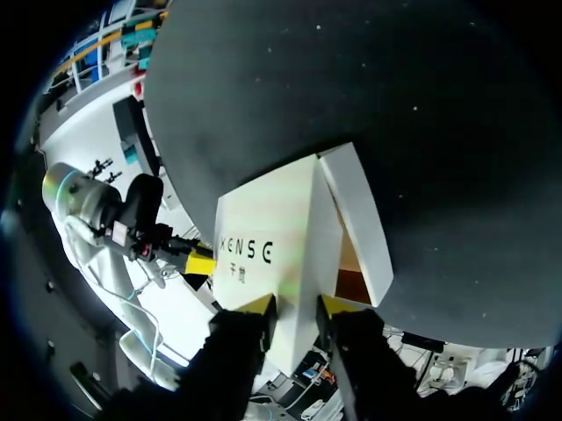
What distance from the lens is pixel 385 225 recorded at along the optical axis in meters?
0.147

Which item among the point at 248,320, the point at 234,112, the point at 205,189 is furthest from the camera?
the point at 205,189

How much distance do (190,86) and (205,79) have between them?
5.6cm

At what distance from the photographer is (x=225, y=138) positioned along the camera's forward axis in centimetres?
21.9

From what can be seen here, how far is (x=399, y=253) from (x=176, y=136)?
0.473 meters

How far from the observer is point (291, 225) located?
12.5 cm

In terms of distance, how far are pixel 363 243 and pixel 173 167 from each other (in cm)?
58.7

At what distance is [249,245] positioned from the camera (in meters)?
0.163

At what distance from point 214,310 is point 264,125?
12.108ft

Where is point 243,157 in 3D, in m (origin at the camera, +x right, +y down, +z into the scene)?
(-0.064, -0.086, 0.218)

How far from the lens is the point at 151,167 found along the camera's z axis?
0.899 m

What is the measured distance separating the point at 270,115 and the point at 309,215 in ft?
0.367

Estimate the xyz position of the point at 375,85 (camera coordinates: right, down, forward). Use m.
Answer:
(0.053, -0.091, 0.085)

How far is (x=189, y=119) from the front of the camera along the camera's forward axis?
25.3 centimetres

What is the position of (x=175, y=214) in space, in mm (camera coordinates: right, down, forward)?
(-2009, -174, 2661)

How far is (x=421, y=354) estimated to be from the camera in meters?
1.326

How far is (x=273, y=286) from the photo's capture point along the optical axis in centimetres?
12.9

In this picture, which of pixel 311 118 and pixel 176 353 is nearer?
pixel 311 118

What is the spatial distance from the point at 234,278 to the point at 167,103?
417mm

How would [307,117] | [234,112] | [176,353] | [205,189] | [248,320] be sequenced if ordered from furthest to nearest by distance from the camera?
[176,353]
[205,189]
[234,112]
[307,117]
[248,320]

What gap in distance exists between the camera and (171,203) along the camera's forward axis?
2.299m

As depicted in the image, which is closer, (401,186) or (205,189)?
(401,186)
